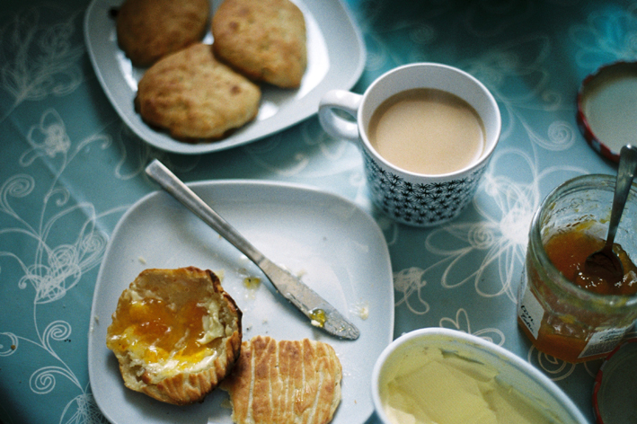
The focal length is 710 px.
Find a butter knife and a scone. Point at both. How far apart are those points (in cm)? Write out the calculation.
Butter knife: pixel (266, 265), depth ≈ 48.2 cm
Scone: pixel (174, 333), depth ≈ 45.2 cm
Difference in the image plane ≈ 6.9 cm
Depth difference = 48.2 - 45.2 = 3.0 cm
Distance = √(difference in the image plane² + depth difference²) = √(6.9² + 3.0²) = 7.5 cm
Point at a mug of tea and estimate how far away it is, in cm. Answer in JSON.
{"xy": [420, 138], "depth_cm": 47.6}
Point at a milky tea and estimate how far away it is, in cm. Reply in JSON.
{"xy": [427, 131], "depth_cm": 47.9}
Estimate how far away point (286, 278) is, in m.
0.48
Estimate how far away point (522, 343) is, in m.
0.47
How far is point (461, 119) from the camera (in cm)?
47.9
